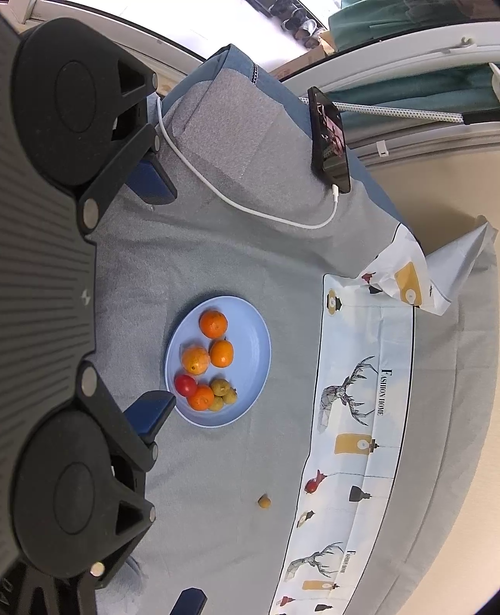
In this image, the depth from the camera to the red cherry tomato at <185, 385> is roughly 35.0 centimeters.
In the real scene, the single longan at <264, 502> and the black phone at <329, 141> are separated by 64.1 centimeters, point to point.
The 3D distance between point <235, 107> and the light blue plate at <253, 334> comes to 32.6 centimeters.
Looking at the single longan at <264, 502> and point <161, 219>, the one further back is the single longan at <264, 502>.
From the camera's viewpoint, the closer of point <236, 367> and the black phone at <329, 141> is the black phone at <329, 141>.
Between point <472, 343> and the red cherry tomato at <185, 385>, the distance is 65.3 centimeters.
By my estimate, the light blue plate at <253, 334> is 44.8 centimeters from the camera.
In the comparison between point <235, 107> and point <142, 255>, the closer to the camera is point <235, 107>.
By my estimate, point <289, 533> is 56.0 centimeters from the camera.
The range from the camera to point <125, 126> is 8.0 centimeters.
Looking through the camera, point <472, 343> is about 52.5 centimeters away.
